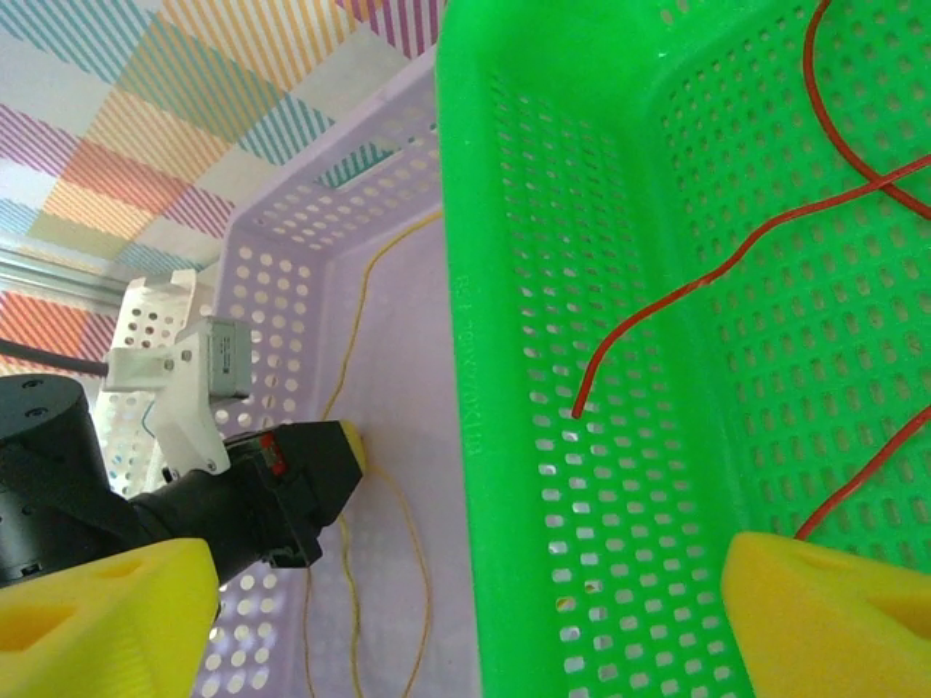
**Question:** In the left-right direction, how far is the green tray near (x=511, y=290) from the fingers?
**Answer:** Right by 1.5 cm.

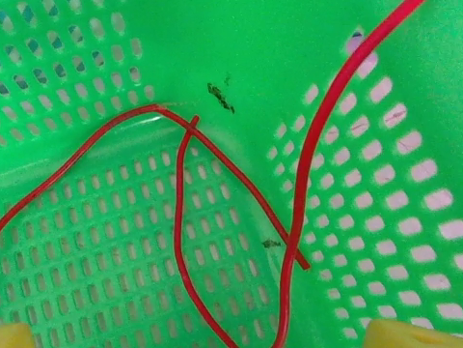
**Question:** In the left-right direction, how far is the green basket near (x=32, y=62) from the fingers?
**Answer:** Left by 5.6 cm.

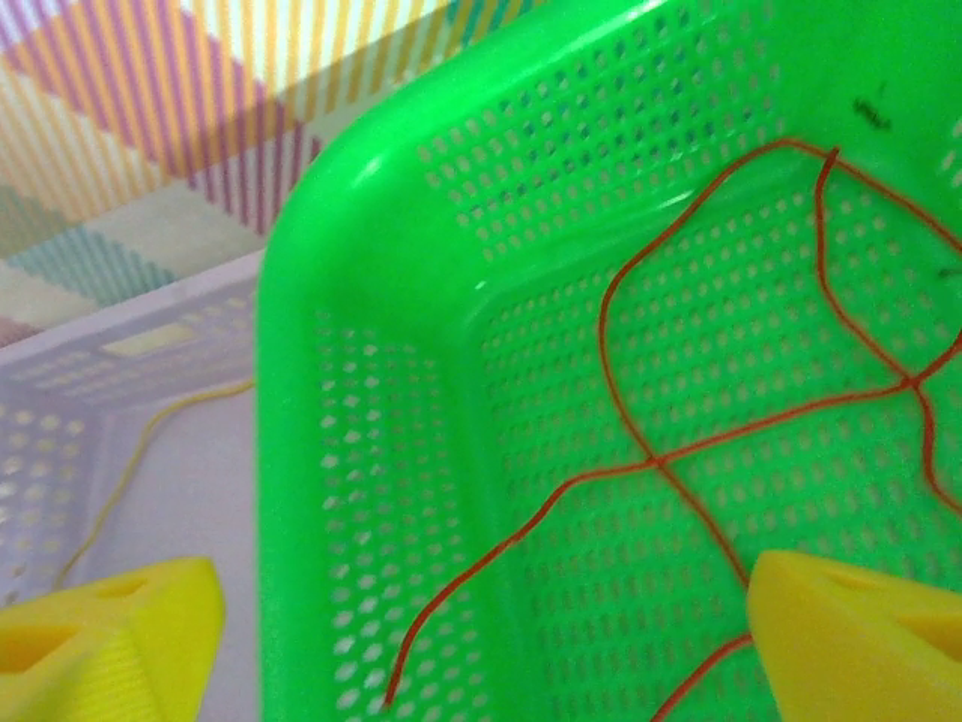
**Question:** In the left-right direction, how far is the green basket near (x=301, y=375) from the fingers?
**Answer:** Left by 6.3 cm.

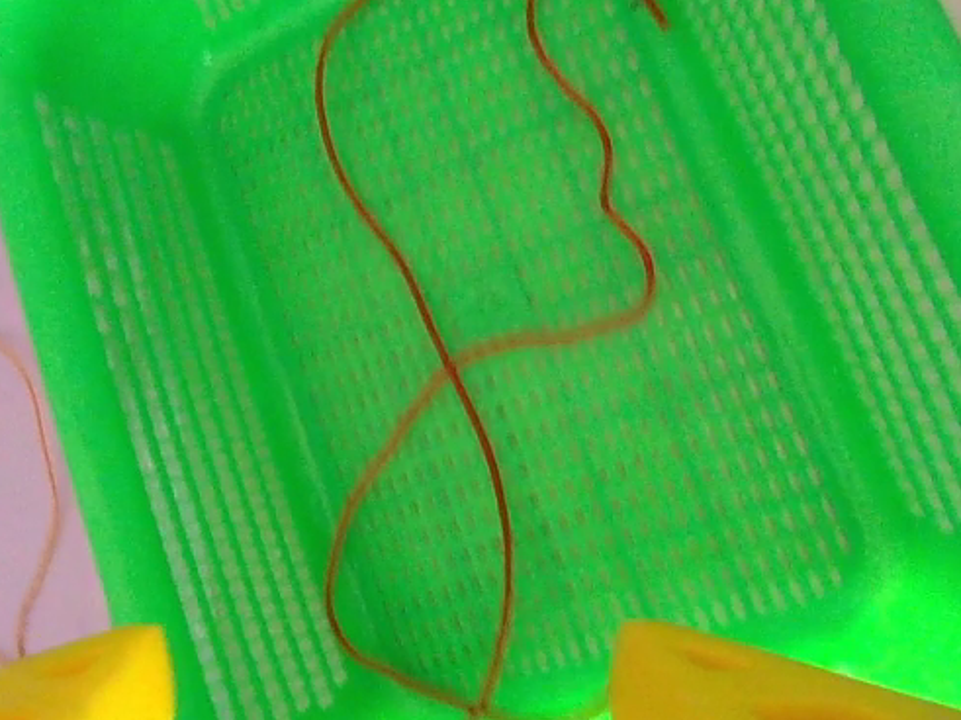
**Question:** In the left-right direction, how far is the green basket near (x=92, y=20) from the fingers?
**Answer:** Left by 11.1 cm.

